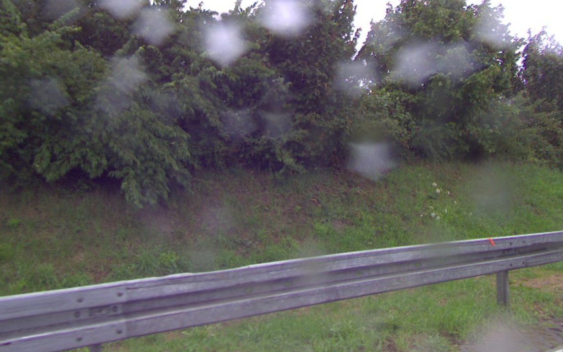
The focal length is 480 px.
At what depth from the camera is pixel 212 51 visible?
7.86 metres

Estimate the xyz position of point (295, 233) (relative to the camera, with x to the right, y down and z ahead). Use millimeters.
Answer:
(196, 849, 7549)

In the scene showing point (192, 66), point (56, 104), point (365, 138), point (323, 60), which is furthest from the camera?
point (365, 138)

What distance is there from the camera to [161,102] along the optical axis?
22.4 ft

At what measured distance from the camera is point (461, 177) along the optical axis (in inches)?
453

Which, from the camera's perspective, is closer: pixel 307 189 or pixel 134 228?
pixel 134 228

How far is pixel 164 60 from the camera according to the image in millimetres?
7567

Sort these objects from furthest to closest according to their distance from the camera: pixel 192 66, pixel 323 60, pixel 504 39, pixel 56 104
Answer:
pixel 504 39 → pixel 323 60 → pixel 192 66 → pixel 56 104

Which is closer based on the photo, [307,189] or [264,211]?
[264,211]

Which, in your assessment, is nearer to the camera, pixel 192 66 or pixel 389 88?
pixel 192 66

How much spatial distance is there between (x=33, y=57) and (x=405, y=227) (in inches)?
254

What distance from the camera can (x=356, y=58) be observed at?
851cm

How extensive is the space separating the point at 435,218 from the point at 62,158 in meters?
6.59

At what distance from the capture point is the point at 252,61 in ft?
26.1

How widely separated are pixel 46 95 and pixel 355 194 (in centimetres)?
554

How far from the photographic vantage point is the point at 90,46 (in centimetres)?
678

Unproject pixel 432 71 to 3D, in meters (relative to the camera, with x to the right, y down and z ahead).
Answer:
(3.52, -2.38, 11.79)

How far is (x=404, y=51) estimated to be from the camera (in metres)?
11.7

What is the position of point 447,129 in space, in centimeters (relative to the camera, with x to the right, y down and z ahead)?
(380, -105, 1161)

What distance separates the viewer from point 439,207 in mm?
9851

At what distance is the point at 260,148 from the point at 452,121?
5.69 meters

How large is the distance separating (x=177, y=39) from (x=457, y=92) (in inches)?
256

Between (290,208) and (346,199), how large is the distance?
132 cm
